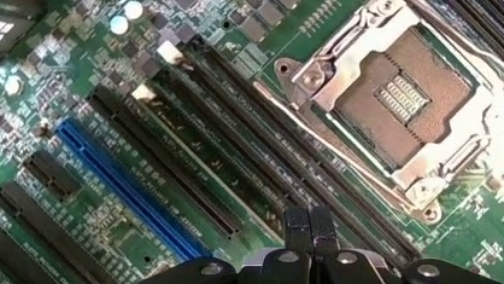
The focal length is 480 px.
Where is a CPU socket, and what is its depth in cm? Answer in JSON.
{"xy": [405, 93], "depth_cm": 21.3}
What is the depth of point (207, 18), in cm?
21.4
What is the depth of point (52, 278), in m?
0.217
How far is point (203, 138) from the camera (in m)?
0.210
